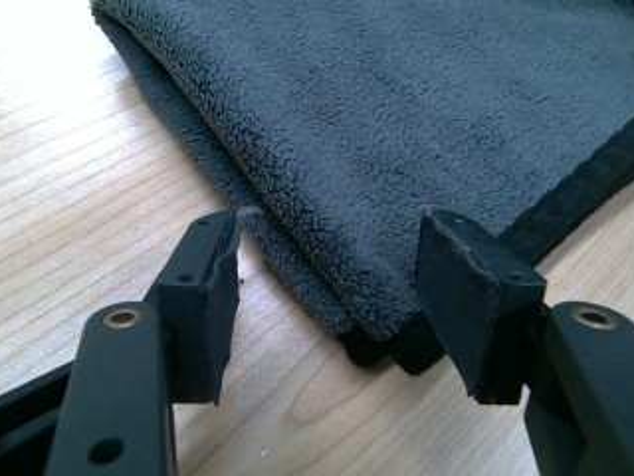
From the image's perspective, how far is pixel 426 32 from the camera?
0.555ft

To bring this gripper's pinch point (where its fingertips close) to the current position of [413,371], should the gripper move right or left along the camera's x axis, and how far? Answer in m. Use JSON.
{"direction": "right", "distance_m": 0.022}

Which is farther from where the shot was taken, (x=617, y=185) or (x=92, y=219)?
(x=617, y=185)

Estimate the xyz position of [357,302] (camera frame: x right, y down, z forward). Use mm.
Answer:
(9, 14, 98)

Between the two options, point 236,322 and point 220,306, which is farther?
point 236,322

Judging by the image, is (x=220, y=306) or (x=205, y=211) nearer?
(x=220, y=306)

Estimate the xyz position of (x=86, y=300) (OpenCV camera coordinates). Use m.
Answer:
(-0.060, 0.016, 0.107)

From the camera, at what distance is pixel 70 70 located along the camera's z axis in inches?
5.74

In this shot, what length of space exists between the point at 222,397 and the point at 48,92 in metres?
0.118

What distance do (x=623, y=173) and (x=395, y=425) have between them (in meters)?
0.117

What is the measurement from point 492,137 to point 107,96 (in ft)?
0.421

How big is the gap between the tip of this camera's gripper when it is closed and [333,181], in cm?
2.2

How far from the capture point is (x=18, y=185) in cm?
12.0

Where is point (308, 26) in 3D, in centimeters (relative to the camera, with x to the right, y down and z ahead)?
(-0.3, -7.7, 15.6)

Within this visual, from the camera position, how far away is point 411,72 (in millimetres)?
153

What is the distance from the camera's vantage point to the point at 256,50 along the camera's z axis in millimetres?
138

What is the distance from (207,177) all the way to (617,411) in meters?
0.113

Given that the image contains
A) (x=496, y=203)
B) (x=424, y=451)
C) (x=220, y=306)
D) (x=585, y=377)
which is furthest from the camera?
(x=496, y=203)

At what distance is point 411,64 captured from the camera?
15.6 centimetres

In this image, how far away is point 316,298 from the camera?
0.109m

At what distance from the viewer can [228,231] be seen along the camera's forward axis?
0.292 feet

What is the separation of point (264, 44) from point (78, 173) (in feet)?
0.239

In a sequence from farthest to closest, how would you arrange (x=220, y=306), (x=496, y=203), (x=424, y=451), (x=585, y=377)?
(x=496, y=203), (x=424, y=451), (x=220, y=306), (x=585, y=377)

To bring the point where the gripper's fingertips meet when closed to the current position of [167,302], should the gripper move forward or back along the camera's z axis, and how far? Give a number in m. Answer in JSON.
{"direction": "back", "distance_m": 0.047}

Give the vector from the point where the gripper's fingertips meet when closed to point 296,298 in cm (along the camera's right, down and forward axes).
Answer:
(-0.7, 0.9, 0.2)

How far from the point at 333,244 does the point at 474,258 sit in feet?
0.111

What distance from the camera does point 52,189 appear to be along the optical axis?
12.1 centimetres
